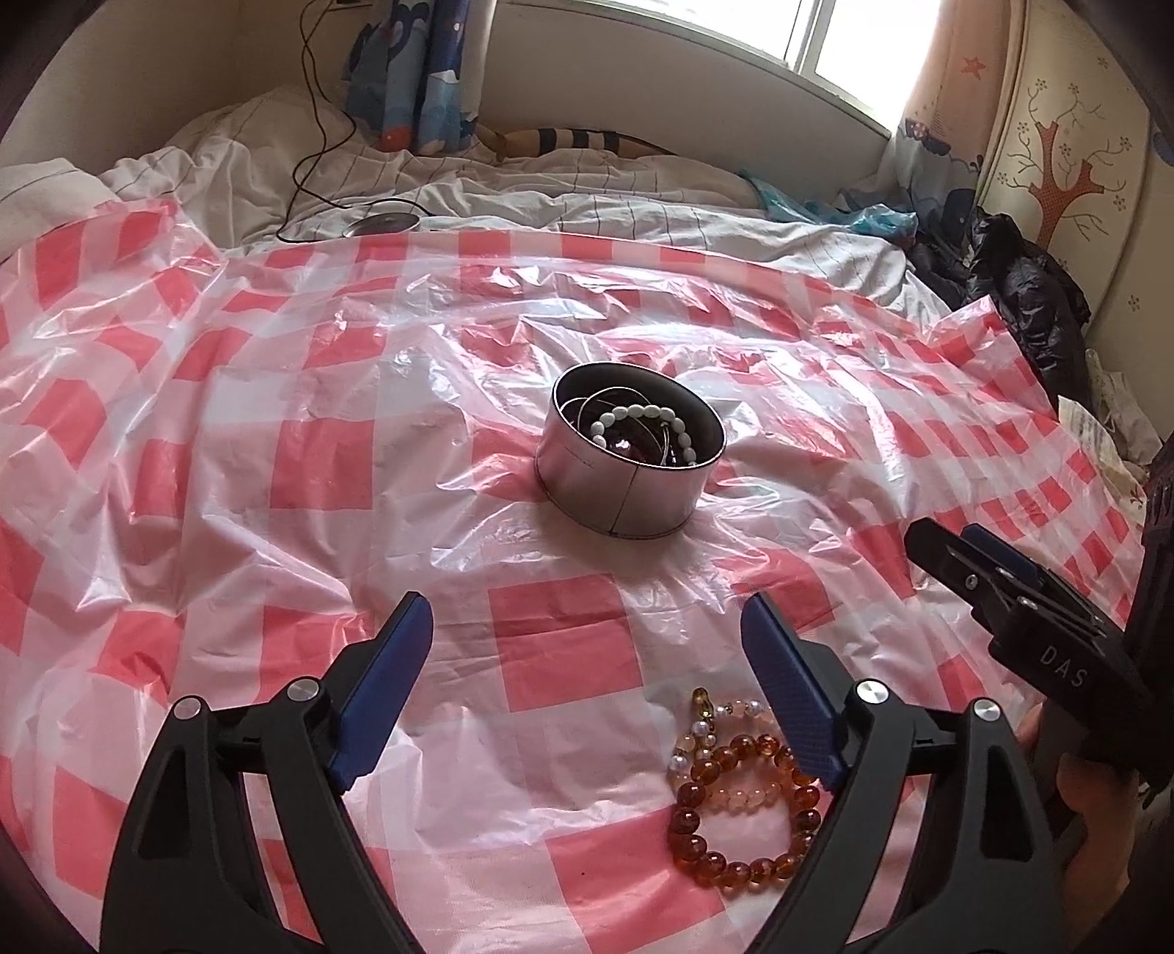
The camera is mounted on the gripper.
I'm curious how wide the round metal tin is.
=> 87 mm.
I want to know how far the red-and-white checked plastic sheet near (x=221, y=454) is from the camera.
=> 188 mm.
